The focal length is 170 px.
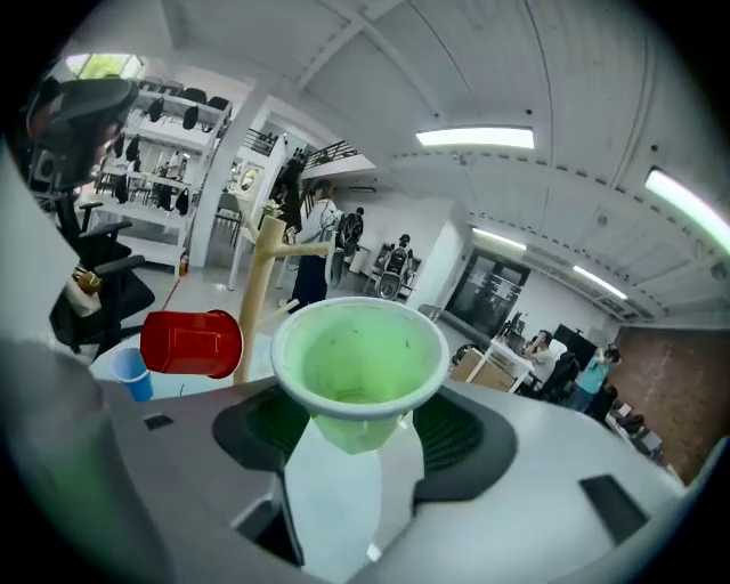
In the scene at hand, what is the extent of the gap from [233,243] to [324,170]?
151.04 inches

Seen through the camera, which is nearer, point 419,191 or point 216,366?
point 216,366

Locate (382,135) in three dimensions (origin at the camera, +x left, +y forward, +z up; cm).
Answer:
(-33.7, 234.4, 262.9)

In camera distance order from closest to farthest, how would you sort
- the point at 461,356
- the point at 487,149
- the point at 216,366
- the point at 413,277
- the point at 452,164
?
1. the point at 216,366
2. the point at 487,149
3. the point at 452,164
4. the point at 461,356
5. the point at 413,277

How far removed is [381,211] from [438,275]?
2348mm

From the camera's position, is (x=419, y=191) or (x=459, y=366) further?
(x=419, y=191)

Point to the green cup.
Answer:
(359, 366)

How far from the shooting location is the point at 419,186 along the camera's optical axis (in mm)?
3641

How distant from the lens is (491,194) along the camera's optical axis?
2482 millimetres

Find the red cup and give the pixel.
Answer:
(192,343)

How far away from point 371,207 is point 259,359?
520.9cm

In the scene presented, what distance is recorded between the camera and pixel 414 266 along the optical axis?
3750mm

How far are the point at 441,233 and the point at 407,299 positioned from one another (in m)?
1.644

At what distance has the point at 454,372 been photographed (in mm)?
2140

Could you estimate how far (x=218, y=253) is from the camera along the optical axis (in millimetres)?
2530

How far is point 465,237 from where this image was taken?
14.255 ft

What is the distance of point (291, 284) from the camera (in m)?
2.886

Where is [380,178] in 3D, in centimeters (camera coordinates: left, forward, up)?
(-46.5, 410.2, 295.3)

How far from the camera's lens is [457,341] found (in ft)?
13.089
